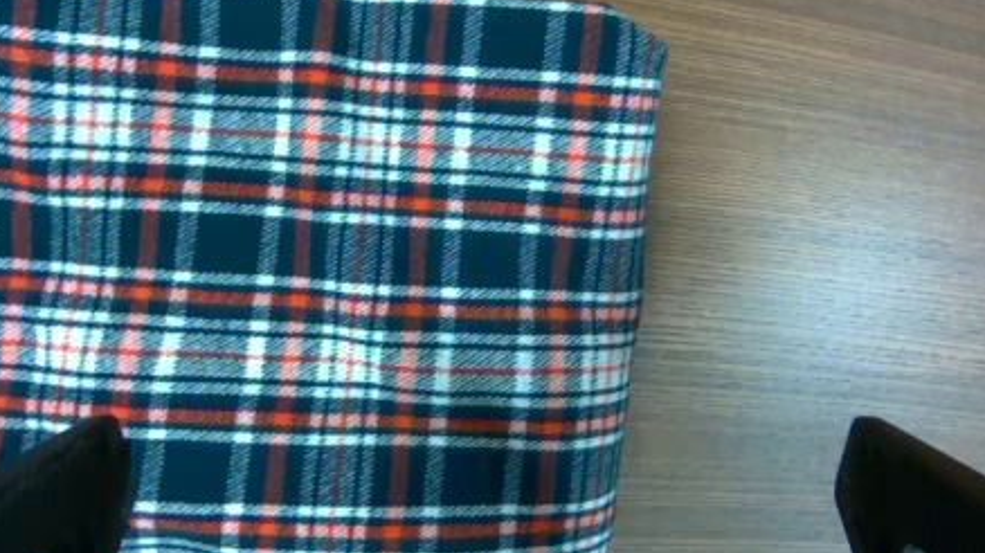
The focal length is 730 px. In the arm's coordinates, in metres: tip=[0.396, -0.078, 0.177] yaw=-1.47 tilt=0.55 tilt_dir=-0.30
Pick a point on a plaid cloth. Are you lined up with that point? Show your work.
Plaid cloth: pixel (208, 180)
Going straight down, the gripper lands at: (383, 318)
Error right in the picture ≈ -0.056 m
Error up in the picture ≈ 0.044 m
Picture right, in the arm's axes = (cos(yaw), sin(yaw)) = (cos(-1.47), sin(-1.47)) = (0.101, -0.995)
Picture up, in the arm's axes = (-sin(yaw), cos(yaw)) = (0.995, 0.101)
Move = error right × picture right + error up × picture up = -0.056 × (0.101, -0.995) + 0.044 × (0.995, 0.101) = (0.038, 0.060) m
Goal = tip + move = (0.396, -0.078) + (0.038, 0.060) = (0.434, -0.018) m
Distance to move = √(0.038² + 0.060²) = 0.071 m
Lined up (within 0.02 m)? 0.071 ≥ 0.02, so no
